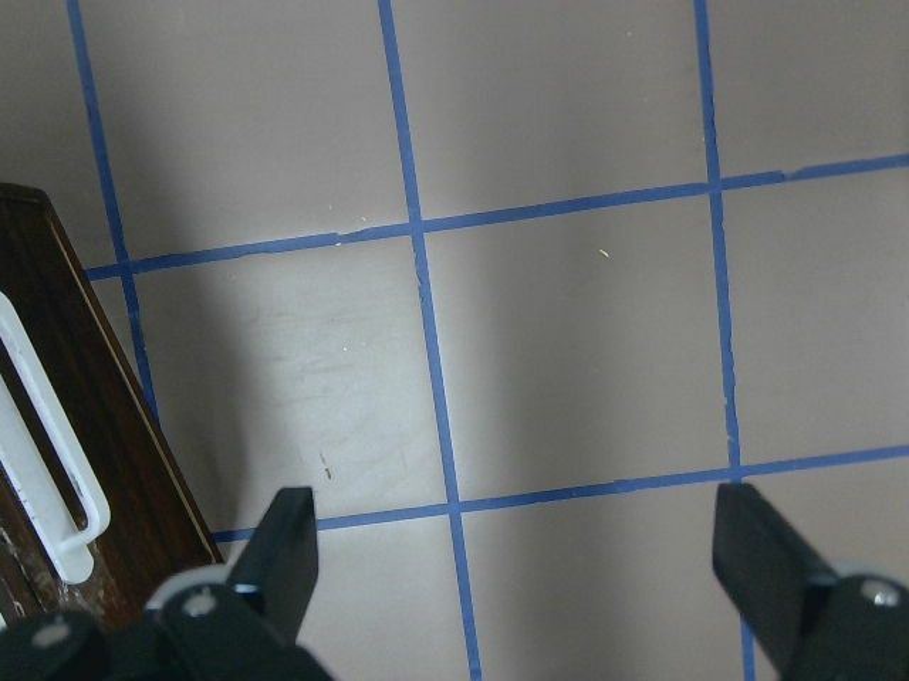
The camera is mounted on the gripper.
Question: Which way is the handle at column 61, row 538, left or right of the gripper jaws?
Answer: left

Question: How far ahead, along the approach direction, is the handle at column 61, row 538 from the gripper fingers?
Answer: 20.5 cm

